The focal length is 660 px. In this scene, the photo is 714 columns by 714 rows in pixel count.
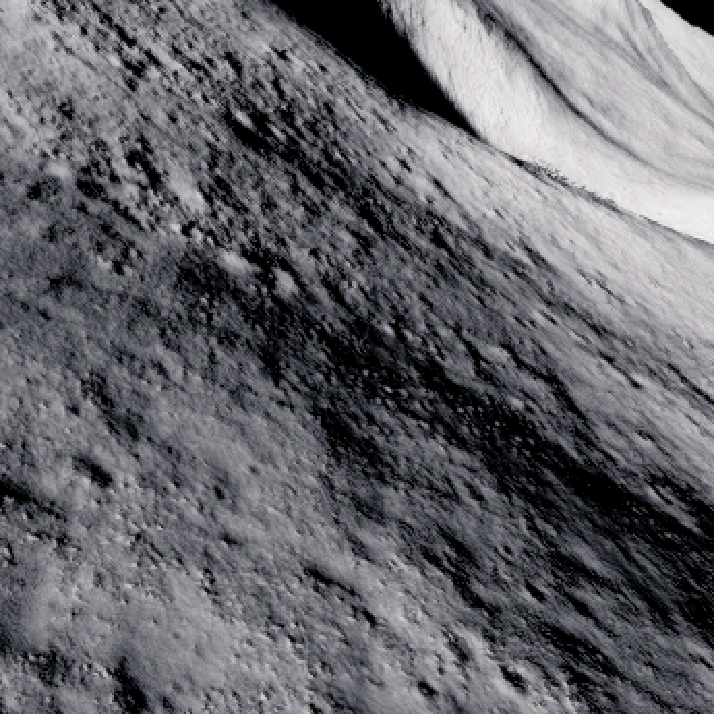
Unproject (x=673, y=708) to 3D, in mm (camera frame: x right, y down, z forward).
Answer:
(4943, 5502, 8993)

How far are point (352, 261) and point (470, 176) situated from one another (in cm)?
1906

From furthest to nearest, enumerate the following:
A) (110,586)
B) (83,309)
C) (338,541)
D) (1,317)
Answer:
(83,309)
(1,317)
(338,541)
(110,586)

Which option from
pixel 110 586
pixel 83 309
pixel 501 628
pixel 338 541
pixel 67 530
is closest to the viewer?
pixel 110 586

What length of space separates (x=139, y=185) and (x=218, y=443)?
35.0 feet

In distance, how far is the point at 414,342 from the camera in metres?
19.0

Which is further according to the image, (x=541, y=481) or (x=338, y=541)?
(x=541, y=481)

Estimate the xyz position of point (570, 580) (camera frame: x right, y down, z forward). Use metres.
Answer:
(3.95, 4.14, 11.37)

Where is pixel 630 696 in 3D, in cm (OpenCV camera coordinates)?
(419, 523, 900)

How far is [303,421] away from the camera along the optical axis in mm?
13245

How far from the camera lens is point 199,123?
26.4 metres

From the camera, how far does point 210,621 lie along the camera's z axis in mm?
8389

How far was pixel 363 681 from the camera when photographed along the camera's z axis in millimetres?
8198

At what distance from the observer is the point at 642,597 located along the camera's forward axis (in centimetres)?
1157

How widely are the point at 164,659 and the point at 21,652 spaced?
140 cm

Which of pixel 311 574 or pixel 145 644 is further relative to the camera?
pixel 311 574

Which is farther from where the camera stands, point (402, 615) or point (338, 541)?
point (338, 541)

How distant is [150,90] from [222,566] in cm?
2168

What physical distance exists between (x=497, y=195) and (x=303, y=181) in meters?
15.4

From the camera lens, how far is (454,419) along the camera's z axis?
1579 cm

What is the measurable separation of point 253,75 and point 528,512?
90.4 ft

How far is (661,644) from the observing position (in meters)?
10.4

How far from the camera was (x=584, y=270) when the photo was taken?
1374 inches
